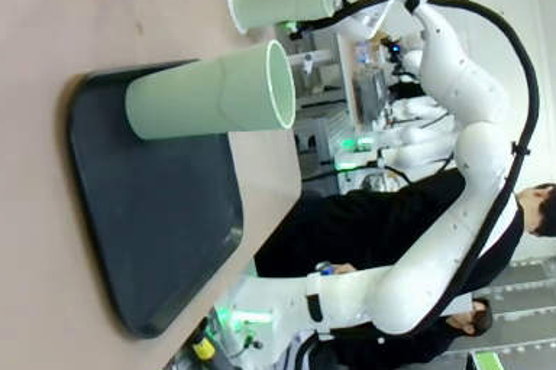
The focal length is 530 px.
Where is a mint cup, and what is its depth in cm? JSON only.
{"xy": [242, 90], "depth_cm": 47.2}
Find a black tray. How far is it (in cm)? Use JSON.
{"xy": [161, 200], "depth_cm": 57.4}
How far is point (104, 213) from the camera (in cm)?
46.7
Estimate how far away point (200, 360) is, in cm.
88.8
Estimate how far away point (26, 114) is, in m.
0.379
